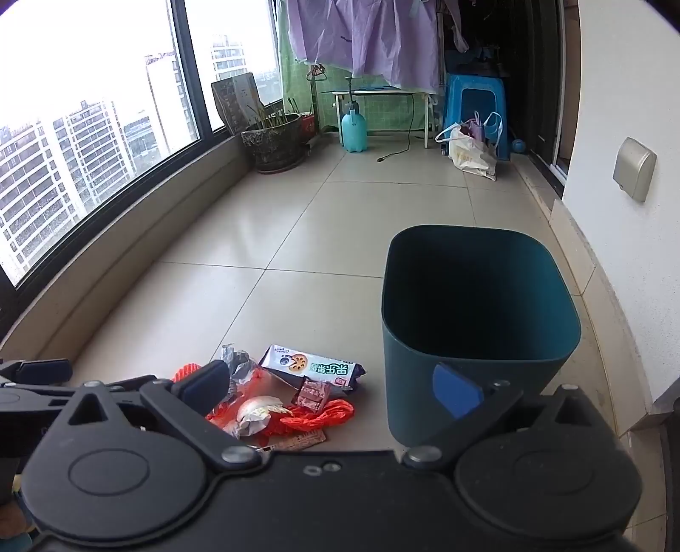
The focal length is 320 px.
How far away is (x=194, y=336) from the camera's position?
2.356 ft

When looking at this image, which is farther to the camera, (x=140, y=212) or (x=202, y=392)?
(x=140, y=212)

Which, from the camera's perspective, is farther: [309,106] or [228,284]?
[309,106]

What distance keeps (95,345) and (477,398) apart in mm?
1004

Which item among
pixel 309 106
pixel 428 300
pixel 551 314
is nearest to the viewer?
pixel 551 314

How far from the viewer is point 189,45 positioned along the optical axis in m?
0.963

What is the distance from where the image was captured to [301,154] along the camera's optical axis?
4.990 feet

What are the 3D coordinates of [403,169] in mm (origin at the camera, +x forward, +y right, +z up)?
(1296, 302, 534)

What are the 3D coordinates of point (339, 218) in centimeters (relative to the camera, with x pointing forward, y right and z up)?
(103.2, 1.3, 23.7)

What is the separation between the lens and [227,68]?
1.322 m

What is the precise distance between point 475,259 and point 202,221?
107.6 cm

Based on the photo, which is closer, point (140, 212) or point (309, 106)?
point (140, 212)

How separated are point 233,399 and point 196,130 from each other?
125.4cm

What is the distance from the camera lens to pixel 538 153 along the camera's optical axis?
47.64 inches

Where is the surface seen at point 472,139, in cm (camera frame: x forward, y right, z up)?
(109.2, 55.9, 61.5)

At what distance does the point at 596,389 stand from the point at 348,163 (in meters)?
1.346

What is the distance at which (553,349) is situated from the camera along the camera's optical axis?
0.315m

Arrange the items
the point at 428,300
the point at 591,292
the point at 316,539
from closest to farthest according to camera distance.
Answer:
the point at 316,539 → the point at 428,300 → the point at 591,292

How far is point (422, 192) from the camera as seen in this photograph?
1.115 meters

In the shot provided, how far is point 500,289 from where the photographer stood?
16.59 inches

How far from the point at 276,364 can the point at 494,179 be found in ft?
3.792

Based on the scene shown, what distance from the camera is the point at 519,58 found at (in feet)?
3.521

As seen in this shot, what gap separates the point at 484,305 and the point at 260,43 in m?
2.083
